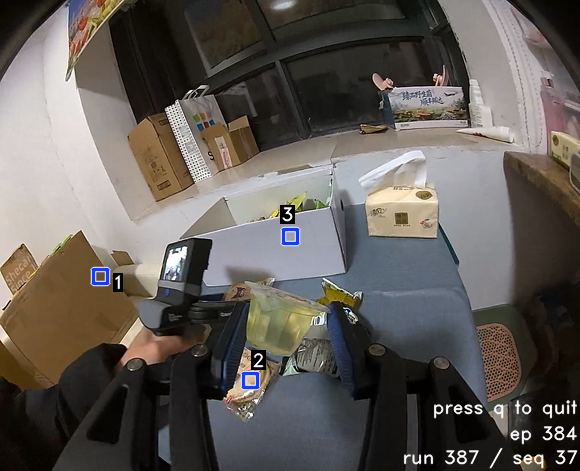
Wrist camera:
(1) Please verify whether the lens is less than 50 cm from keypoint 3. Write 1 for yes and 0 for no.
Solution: 1
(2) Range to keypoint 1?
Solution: About 71.4 cm from the camera.
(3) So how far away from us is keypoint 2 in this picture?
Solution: 22.5 cm or so.
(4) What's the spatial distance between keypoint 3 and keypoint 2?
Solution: Around 20.7 cm, point to point.
